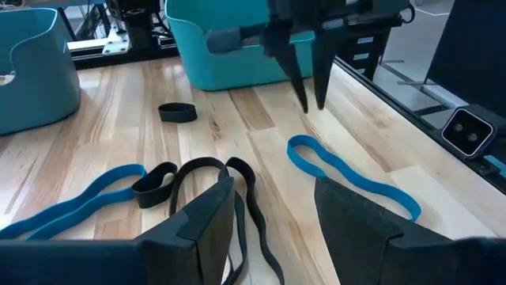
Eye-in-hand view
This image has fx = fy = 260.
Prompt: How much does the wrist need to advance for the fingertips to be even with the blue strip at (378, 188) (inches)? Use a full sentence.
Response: The along-axis distance from the fingertips to the blue strip at (378, 188) works out to 5.3 in.

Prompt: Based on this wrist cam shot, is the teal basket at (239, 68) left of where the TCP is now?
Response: Yes

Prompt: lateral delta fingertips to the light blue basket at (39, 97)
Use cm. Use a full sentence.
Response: The off-center distance of the light blue basket at (39, 97) from the gripper centerline is 30.1 cm to the left.

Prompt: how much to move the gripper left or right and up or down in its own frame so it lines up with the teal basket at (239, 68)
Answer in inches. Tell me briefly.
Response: Go 1.4 in to the left and 1.2 in up.

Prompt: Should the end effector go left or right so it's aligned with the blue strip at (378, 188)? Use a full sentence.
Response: To center on the blue strip at (378, 188), the arm must translate right.

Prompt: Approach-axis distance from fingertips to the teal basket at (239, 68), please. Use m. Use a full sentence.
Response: The forward distance from the fingertips along the approach axis to the teal basket at (239, 68) is 0.329 m.

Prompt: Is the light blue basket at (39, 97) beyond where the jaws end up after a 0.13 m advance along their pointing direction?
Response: Yes

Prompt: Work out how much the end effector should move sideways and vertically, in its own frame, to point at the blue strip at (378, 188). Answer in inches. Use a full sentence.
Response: The gripper should go 4.6 in to the right and 3.0 in down.

